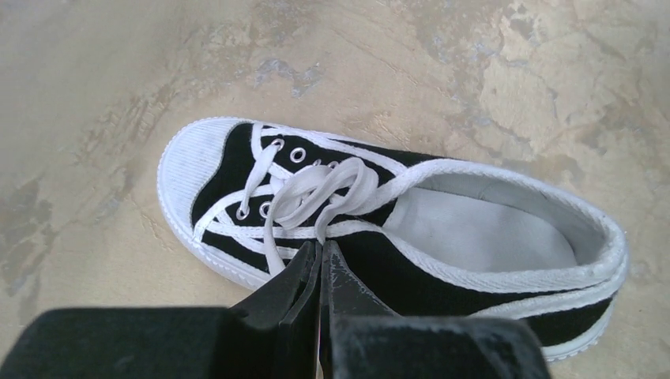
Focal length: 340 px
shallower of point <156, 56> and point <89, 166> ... point <89, 166>
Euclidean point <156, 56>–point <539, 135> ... 320 mm
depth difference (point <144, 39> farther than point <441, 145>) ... 96 mm
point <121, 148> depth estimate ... 267 mm
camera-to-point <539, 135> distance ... 215 mm
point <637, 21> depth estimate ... 239 mm
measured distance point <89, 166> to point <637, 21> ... 421 mm
